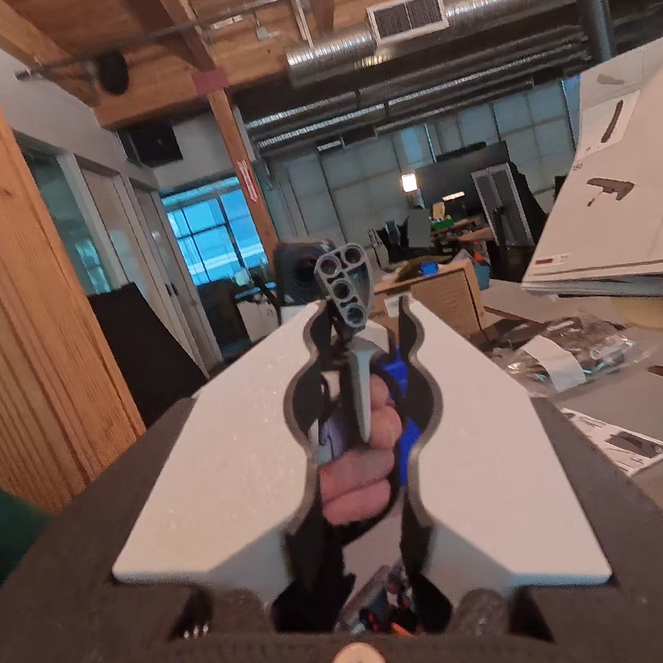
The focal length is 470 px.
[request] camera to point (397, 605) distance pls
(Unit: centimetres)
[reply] 29.9
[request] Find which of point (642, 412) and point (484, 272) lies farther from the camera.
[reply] point (484, 272)
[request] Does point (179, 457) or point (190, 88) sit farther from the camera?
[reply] point (190, 88)
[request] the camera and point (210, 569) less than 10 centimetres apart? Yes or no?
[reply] Yes.
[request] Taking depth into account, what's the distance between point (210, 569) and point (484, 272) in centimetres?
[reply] 147.6
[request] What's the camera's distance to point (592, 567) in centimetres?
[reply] 6.0
